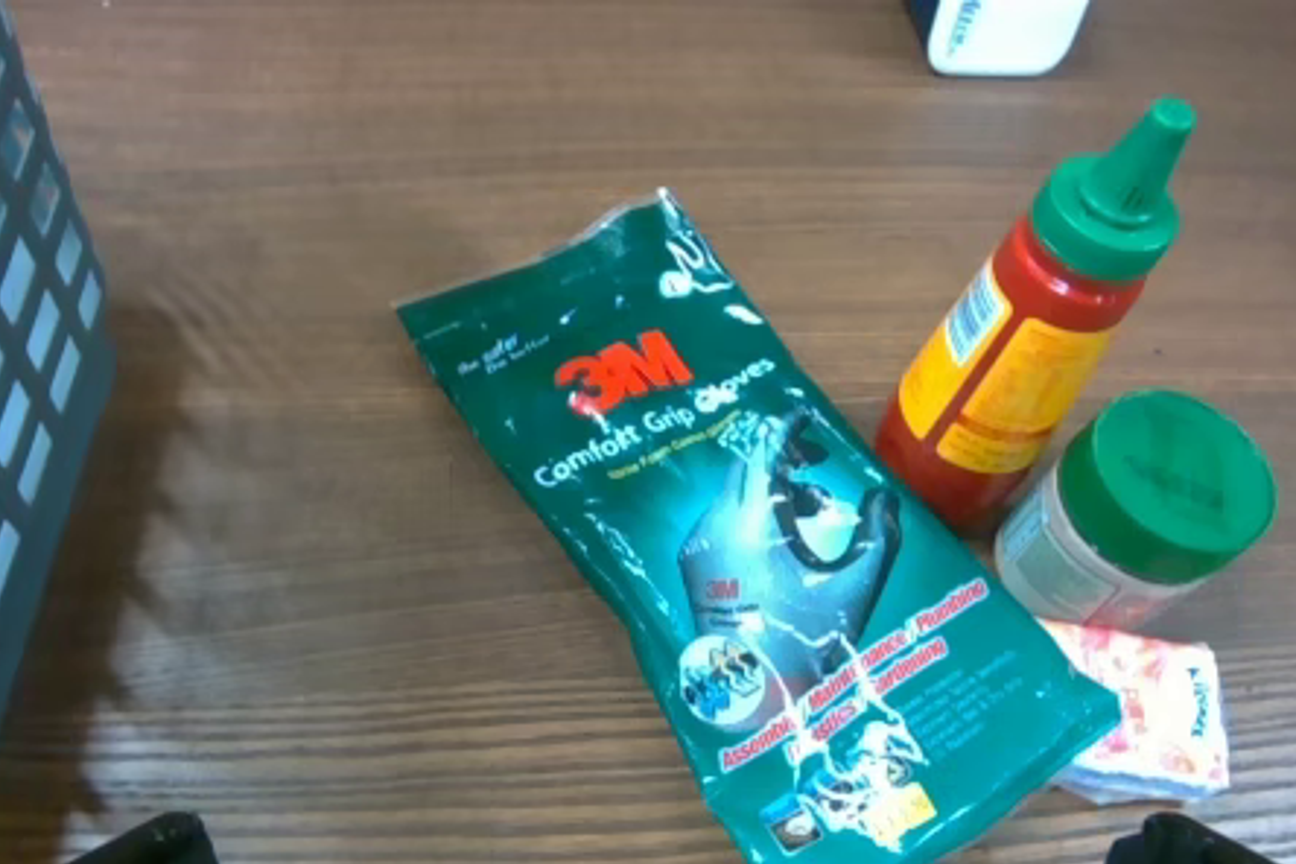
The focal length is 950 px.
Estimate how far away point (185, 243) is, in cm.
41.9
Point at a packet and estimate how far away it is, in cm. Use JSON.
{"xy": [874, 699], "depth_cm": 32.1}
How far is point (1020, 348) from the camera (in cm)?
30.7
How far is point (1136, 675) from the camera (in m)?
0.341
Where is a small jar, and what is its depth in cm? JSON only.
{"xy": [1148, 509], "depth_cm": 30.6}
